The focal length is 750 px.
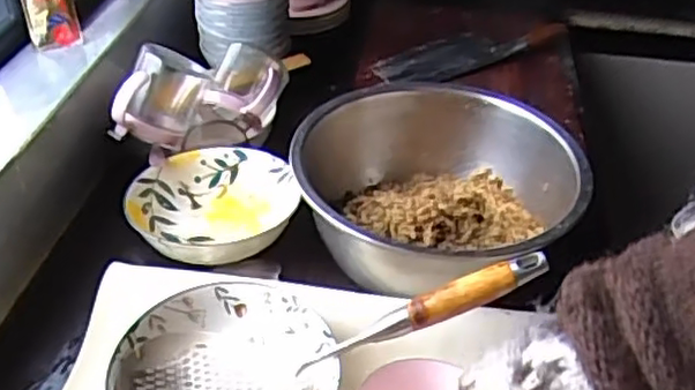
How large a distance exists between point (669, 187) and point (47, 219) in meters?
1.303

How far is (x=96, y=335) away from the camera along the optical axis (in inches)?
26.80

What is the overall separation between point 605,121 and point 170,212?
1030mm

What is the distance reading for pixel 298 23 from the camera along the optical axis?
1101mm

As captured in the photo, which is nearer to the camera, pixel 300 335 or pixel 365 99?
pixel 300 335

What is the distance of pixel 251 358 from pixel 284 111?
49.7 centimetres

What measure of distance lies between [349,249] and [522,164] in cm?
25.7

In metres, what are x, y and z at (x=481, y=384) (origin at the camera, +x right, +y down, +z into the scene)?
(0.070, 0.099, 0.387)

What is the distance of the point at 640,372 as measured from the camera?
0.324m

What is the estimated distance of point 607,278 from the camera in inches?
13.77

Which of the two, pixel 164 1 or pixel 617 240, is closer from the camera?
pixel 164 1

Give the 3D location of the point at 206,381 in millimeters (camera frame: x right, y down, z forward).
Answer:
(-117, 154, 615)

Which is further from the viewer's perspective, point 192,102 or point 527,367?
point 192,102

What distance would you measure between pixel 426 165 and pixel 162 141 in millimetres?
313

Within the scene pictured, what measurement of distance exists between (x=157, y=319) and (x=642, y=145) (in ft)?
4.051

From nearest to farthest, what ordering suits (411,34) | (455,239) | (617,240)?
(455,239), (411,34), (617,240)

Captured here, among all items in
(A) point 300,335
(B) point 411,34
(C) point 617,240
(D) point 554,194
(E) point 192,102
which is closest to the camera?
(A) point 300,335

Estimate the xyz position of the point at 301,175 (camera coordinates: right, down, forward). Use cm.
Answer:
(-4.4, -1.8, 71.3)

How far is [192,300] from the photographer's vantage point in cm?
65.8

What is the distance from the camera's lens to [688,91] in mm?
1481

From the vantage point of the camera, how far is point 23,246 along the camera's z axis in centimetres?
73.6

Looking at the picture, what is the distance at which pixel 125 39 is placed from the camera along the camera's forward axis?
0.957 m

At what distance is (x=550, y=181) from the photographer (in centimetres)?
80.3
